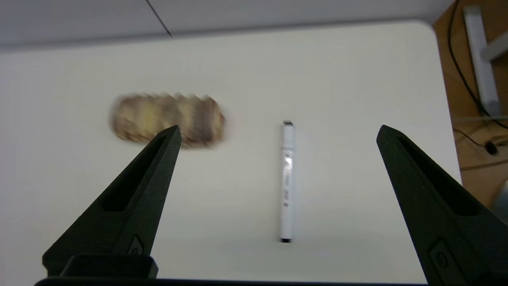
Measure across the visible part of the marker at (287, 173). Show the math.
Physical size ≈ 17.9 cm
Edge pixels: (286, 242), (288, 121)
Apparent size = sqrt((288 - 286)^2 + (242 - 121)^2) = 121 px
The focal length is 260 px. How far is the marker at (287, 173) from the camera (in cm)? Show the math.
Distance = focal length * physical size / apparent size = 260 * 17.9 / 121 = 38.5 cm
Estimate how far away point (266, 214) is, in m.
0.374
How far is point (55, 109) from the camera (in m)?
0.453
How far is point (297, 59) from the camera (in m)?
0.430
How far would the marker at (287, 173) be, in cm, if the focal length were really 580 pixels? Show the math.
Distance = focal length * physical size / apparent size = 580 * 17.9 / 121 = 85.8 cm
